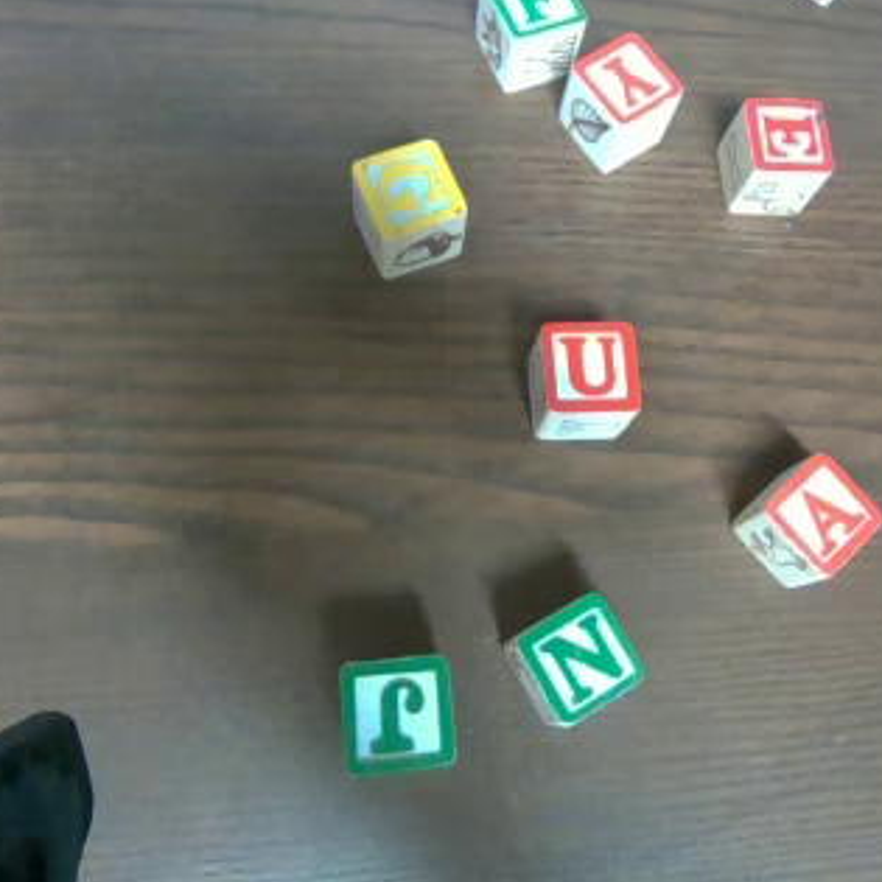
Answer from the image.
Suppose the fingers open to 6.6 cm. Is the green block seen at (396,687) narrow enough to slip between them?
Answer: Yep
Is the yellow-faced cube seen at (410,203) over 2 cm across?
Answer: Yep
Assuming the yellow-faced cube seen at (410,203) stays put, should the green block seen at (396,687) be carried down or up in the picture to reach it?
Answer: up
